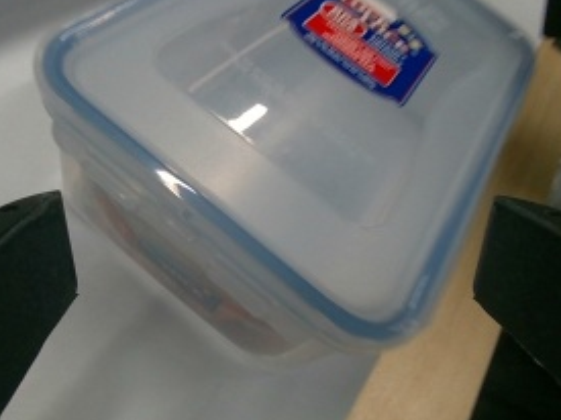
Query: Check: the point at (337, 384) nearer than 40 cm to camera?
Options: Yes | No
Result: Yes
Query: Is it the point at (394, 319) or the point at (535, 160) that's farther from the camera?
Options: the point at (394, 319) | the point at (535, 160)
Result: the point at (535, 160)
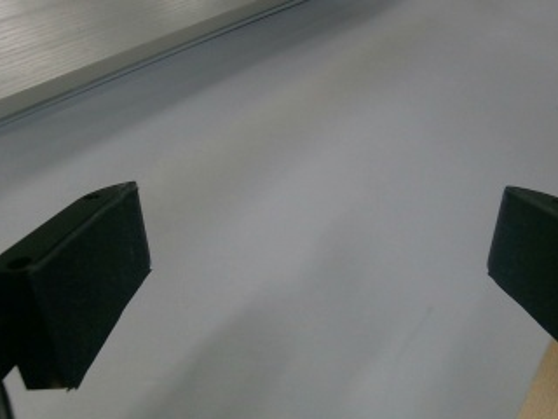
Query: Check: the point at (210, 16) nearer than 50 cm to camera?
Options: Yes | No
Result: Yes
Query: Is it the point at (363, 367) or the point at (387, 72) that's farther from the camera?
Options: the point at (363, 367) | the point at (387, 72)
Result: the point at (387, 72)
